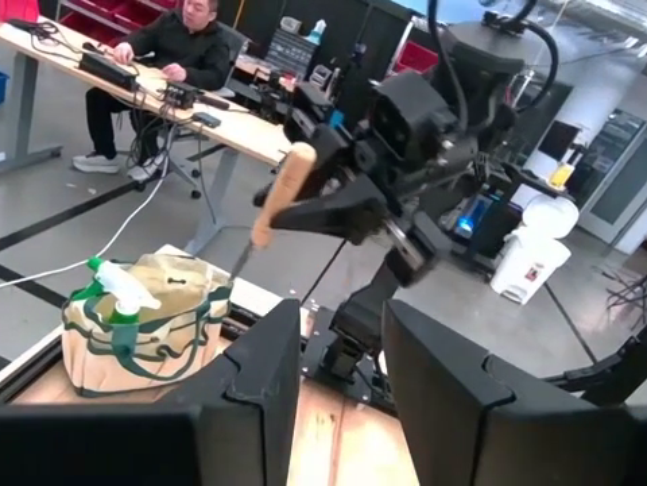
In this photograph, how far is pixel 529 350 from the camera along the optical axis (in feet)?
10.486

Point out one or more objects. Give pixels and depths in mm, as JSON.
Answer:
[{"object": "wooden-handled trowel", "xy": [281, 196], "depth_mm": 294}, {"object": "person", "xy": [188, 42], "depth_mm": 2305}]

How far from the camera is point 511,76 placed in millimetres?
335

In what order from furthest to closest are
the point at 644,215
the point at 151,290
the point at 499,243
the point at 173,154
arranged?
the point at 644,215
the point at 499,243
the point at 173,154
the point at 151,290

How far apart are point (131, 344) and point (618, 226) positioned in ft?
20.643

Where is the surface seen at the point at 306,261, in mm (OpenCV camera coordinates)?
(-120, 126, 3003)

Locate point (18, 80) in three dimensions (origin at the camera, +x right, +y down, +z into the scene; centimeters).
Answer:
(-168.8, -89.8, 232.0)

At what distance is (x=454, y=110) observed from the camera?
0.345 m

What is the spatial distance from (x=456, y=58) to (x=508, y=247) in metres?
3.869

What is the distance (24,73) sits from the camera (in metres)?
2.301

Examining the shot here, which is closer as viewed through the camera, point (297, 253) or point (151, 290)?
point (151, 290)

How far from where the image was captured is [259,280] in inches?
100.39

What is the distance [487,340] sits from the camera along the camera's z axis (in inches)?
121.14

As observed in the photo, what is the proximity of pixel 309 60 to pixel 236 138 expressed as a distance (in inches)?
120.92

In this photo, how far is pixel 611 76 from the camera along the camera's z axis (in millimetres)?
5030

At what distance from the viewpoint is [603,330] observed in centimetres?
420.2

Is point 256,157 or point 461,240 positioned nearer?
point 256,157

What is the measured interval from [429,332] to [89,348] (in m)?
0.493
